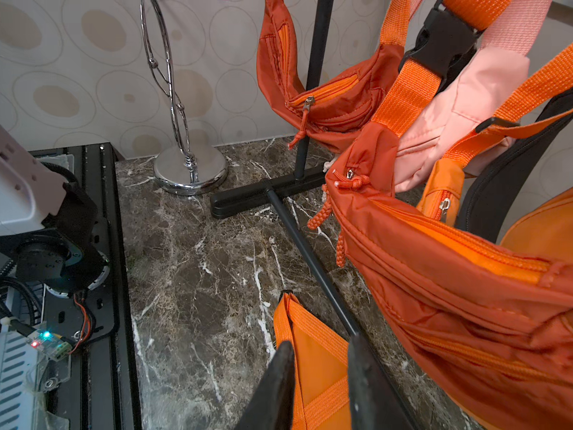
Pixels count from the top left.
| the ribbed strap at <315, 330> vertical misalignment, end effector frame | 22.1 centimeters down. |
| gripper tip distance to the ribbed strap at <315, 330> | 29.1 centimeters. |
